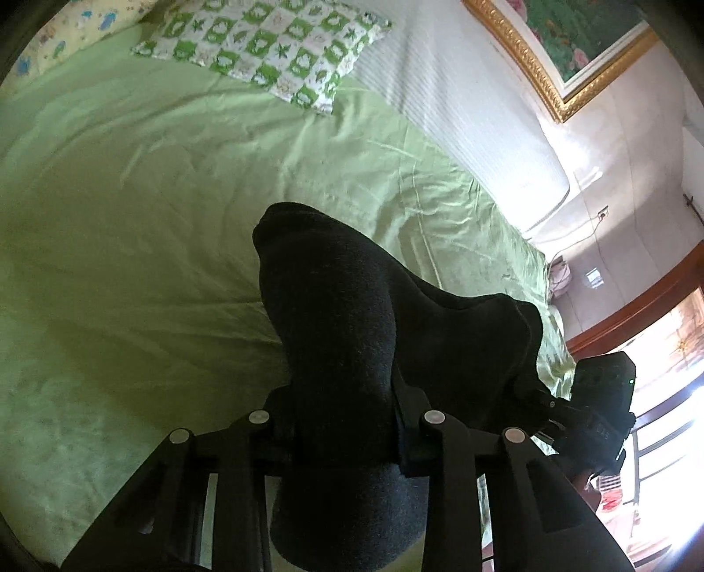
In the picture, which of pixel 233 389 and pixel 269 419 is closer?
pixel 269 419

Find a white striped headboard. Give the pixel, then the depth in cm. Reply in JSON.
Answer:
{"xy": [462, 110], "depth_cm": 45.0}

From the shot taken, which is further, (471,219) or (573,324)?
(573,324)

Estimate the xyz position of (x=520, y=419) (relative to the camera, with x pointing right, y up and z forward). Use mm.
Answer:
(136, -96, 163)

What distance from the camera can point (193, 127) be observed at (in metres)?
0.205

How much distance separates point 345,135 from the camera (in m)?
0.372

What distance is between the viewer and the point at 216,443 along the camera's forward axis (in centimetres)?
7.0

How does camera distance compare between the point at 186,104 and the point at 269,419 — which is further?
the point at 186,104

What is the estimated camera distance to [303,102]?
0.340 meters

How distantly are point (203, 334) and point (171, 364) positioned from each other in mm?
29

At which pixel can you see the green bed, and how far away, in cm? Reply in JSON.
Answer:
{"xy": [131, 219], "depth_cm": 14.1}

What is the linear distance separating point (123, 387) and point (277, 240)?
117 mm

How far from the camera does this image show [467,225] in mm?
488

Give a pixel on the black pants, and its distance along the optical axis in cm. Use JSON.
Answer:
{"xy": [352, 334], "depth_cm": 9.7}

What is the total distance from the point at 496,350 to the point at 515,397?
45mm

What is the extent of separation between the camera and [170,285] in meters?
0.144

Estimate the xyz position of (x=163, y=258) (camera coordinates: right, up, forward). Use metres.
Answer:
(-0.120, 0.024, 0.148)

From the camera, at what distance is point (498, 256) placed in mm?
521

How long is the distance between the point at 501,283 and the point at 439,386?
38.9 cm

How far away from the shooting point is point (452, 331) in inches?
6.44
